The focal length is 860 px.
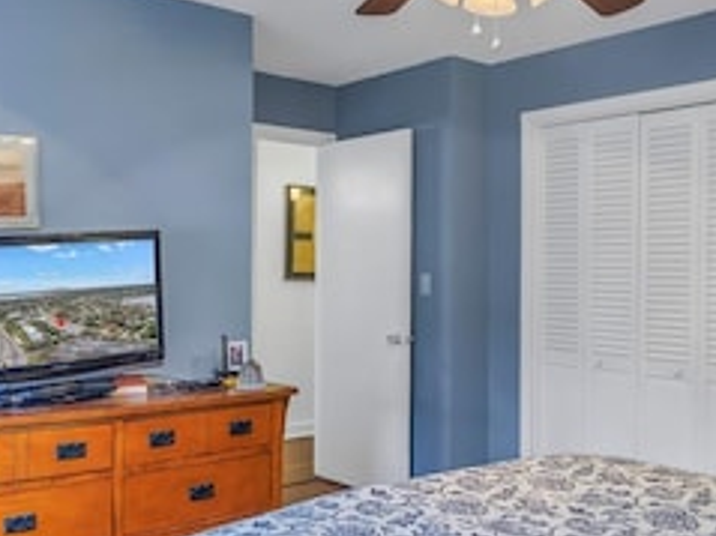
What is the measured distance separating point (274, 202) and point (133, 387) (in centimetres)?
336

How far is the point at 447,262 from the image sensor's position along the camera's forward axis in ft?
14.6

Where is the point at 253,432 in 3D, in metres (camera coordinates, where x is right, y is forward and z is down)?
(-0.39, 3.26, 0.64)

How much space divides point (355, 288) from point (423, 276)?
536 millimetres

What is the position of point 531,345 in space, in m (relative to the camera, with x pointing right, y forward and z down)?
(0.90, 4.33, 0.41)

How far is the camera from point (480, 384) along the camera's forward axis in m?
4.55

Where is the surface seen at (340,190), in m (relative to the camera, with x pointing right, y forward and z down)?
(-0.09, 5.03, -0.43)

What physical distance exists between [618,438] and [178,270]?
2.13 meters

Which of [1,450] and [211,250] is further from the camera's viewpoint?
[211,250]

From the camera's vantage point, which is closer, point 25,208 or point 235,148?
point 25,208

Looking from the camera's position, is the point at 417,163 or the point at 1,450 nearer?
the point at 1,450

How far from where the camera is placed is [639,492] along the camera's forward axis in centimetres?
202

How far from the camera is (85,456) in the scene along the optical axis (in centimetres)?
285

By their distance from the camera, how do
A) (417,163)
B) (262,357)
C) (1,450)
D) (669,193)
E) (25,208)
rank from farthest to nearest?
(262,357), (417,163), (669,193), (25,208), (1,450)

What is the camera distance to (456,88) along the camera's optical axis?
446 centimetres

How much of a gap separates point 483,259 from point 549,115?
819mm

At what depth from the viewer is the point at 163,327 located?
3435 mm

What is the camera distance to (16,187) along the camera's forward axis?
3191mm

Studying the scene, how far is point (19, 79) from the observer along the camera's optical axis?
3.27 meters

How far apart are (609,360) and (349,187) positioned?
1.82 metres

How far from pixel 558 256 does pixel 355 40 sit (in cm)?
143

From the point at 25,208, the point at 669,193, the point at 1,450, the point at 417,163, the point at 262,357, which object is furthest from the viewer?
the point at 262,357

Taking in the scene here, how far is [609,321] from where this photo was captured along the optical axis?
399 centimetres
